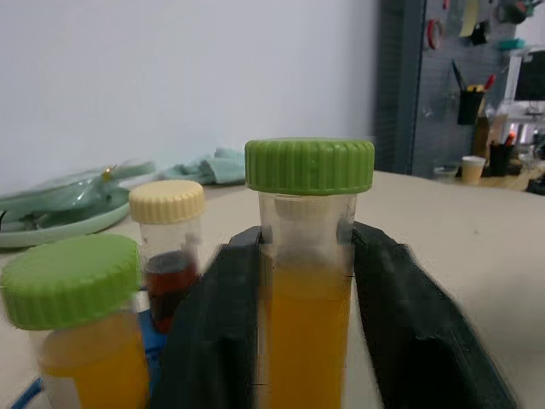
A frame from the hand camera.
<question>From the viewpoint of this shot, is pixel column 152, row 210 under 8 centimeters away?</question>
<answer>no</answer>
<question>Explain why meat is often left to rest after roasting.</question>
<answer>Resting lets the juices settle back through the meat, so less is lost when it is carved.</answer>
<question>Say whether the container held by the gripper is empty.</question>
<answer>No, it has orange contents inside.</answer>
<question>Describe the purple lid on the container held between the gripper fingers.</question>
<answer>The lid on the held container is green, not purple, and has a ridged edge.</answer>
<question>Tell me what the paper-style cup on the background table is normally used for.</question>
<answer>A cup like that is normally used for holding drinks.</answer>
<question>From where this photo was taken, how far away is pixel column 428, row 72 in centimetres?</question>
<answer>98.6</answer>
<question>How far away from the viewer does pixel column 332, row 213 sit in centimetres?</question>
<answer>8.3</answer>
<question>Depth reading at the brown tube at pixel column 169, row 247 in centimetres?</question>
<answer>15.2</answer>
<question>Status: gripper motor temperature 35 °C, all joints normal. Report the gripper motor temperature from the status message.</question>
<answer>The gripper motor temperature is 35 °C.</answer>
